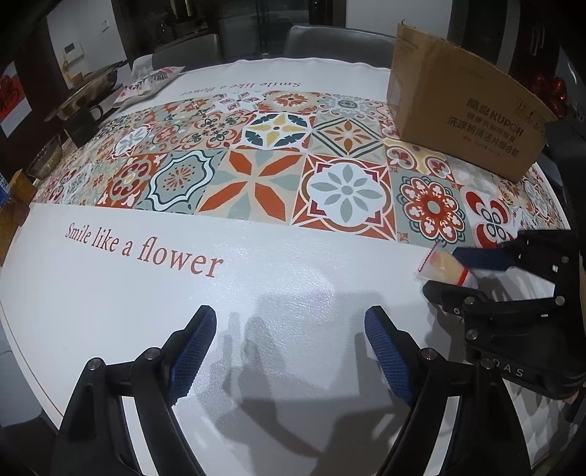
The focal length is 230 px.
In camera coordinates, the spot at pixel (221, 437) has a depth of 10.7 centimetres.
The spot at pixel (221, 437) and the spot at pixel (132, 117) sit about 59.4 centimetres from each other.
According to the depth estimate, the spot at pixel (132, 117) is 35.9 centimetres from the camera.
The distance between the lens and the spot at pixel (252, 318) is 14.9 centimetres.
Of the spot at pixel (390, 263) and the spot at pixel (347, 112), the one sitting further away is the spot at pixel (347, 112).
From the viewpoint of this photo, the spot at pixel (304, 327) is 14.5 centimetres away.
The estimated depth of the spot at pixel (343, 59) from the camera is 46.2 centimetres.
